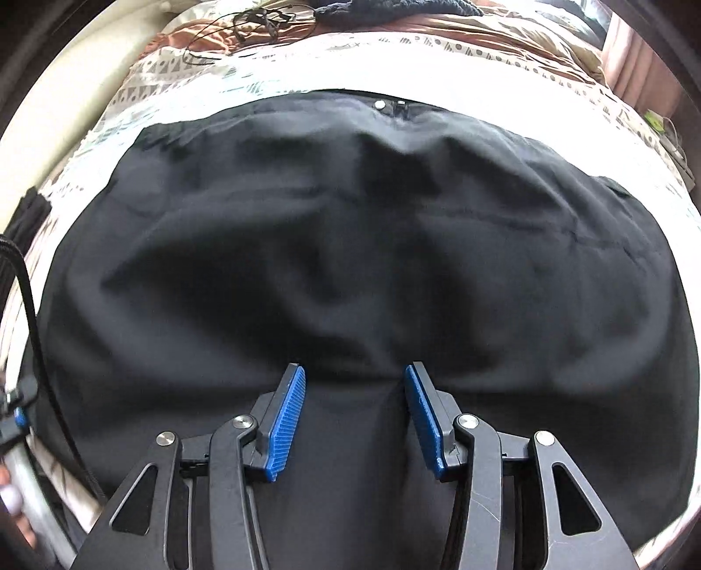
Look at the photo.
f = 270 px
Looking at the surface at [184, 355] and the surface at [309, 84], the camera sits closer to the surface at [184, 355].
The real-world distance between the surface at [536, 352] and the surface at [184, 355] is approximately 0.175 m.
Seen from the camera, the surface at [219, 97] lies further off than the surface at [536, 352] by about 0.198 m.
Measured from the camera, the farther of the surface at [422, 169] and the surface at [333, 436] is the surface at [422, 169].
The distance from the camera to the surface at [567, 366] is 0.105 m.
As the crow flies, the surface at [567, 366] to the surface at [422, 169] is 0.136 m.
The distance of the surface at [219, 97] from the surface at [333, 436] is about 0.486 m.
